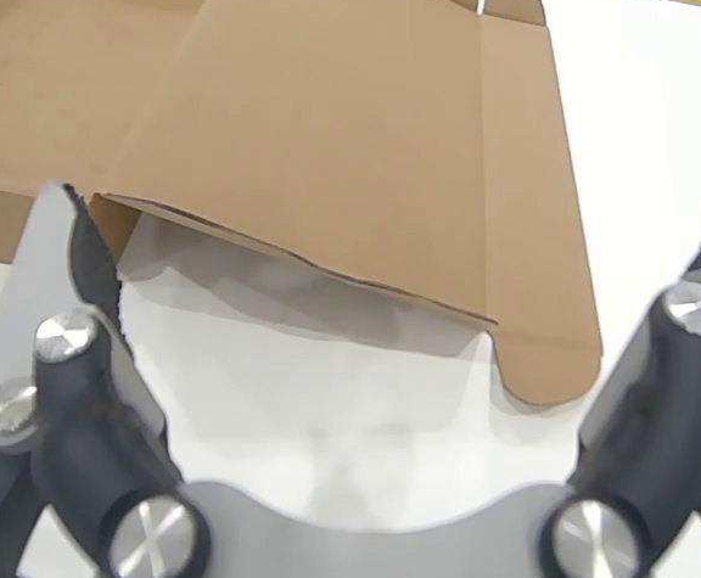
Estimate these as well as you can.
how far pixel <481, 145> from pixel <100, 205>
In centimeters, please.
24.1 cm
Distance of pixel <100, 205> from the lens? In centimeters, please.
27.1 cm
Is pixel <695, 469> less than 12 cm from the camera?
yes
